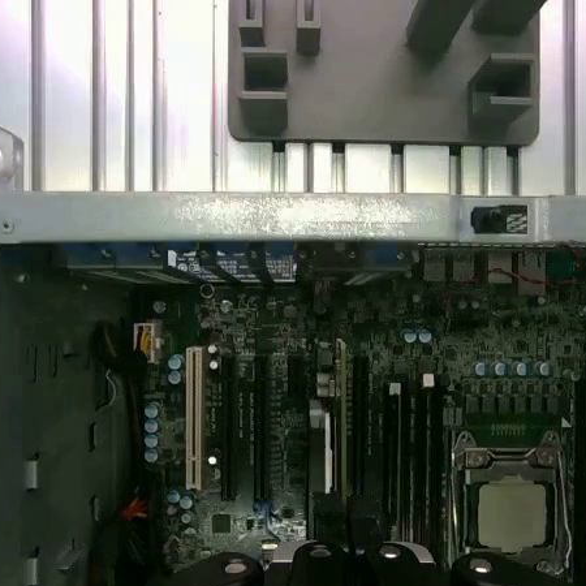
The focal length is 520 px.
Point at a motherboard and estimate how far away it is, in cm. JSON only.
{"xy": [410, 390], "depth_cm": 32.4}
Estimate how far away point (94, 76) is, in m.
0.340
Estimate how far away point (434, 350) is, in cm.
32.8
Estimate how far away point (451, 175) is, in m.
0.350
